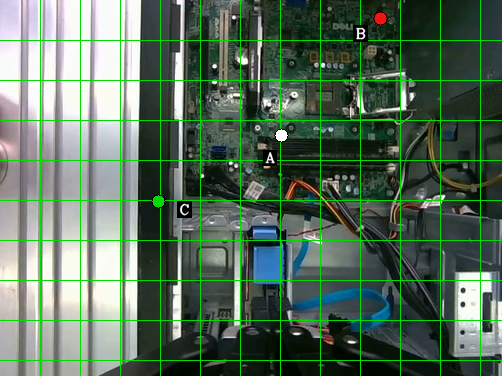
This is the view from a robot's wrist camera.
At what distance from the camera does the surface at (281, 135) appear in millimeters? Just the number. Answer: 358
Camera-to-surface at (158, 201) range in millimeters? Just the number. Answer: 196
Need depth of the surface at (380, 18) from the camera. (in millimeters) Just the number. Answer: 363
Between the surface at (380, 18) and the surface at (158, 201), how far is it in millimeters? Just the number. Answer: 342
